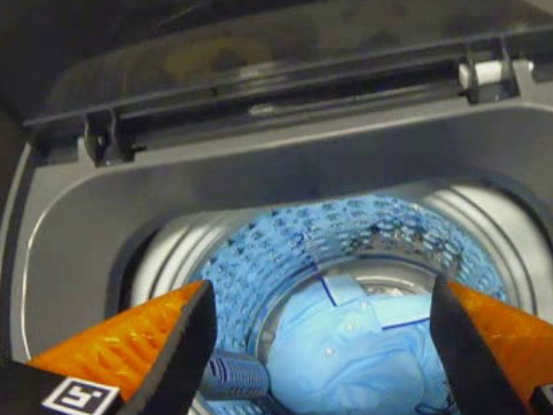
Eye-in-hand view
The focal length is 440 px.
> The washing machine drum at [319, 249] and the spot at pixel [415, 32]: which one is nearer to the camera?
the spot at pixel [415, 32]
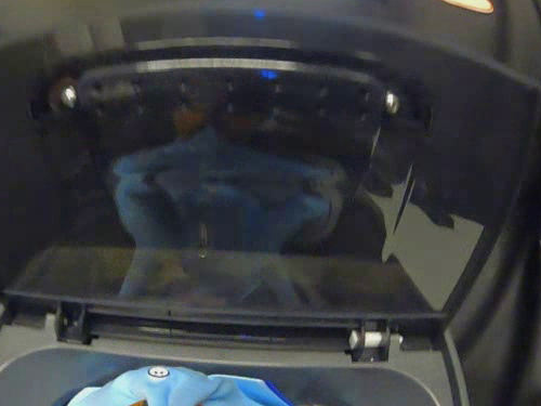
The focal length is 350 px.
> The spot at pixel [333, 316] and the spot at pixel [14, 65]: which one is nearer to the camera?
the spot at pixel [14, 65]
